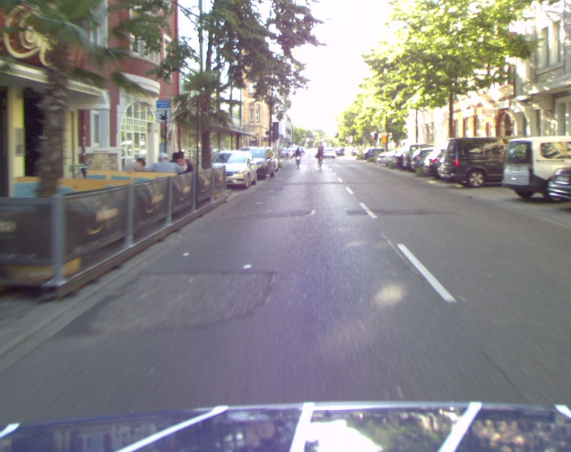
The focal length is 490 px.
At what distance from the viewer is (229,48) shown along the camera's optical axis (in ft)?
45.2

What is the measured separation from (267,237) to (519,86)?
25.1 meters

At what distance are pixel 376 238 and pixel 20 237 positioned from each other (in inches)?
231

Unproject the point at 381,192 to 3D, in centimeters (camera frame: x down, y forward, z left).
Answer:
(-127, 1775, -357)

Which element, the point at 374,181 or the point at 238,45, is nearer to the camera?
the point at 238,45

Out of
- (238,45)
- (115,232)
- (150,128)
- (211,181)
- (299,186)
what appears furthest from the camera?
(150,128)

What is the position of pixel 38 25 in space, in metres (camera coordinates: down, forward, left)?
(-2.10, 5.03, 2.57)

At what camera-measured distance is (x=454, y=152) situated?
60.1 ft

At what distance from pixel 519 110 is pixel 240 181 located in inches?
745

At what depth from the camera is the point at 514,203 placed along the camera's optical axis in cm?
1383

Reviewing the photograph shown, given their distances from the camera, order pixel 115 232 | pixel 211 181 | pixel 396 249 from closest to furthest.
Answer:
pixel 115 232 → pixel 396 249 → pixel 211 181

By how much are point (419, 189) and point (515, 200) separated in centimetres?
468

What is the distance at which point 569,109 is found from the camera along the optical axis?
2265 cm

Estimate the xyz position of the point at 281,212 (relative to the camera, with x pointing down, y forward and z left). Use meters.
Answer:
(-0.42, 13.06, 0.07)

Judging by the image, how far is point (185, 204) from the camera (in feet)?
33.4

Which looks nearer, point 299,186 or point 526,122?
point 299,186

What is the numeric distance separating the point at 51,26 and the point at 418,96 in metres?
26.3

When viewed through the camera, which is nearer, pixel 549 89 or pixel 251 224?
pixel 251 224

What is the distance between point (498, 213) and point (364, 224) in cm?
392

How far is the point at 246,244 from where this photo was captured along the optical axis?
8.89 m

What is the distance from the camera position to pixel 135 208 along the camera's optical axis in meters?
7.39

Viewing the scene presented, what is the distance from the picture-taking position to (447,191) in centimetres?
1808

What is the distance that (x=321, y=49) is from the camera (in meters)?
16.4
